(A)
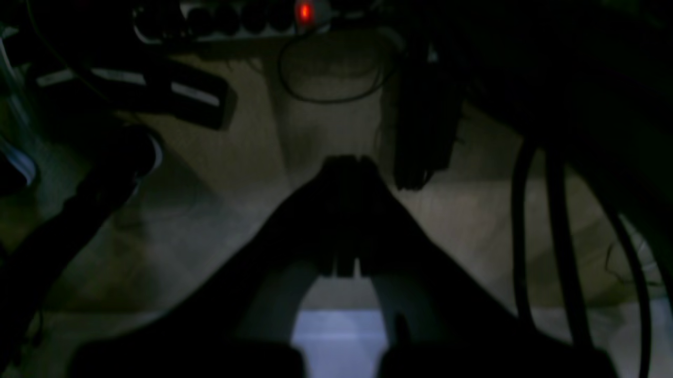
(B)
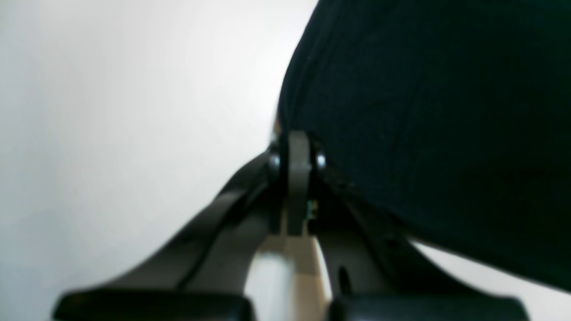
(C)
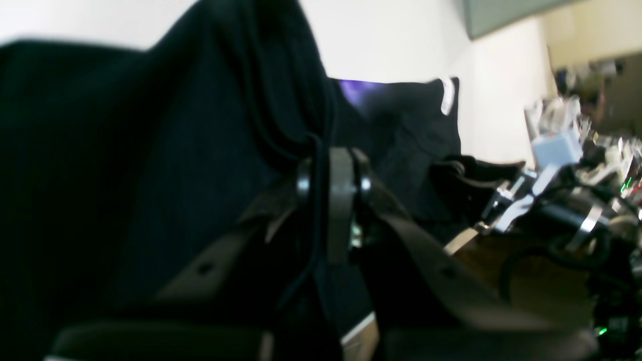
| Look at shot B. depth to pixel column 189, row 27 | 14.9 cm |
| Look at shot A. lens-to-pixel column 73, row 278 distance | 114.1 cm |
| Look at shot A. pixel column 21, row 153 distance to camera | 77.1 cm |
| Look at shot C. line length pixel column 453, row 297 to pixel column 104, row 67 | 20.3 cm |
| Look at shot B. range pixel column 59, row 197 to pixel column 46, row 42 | 9.6 cm |
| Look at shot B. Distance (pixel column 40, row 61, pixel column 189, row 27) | 9.0 cm |
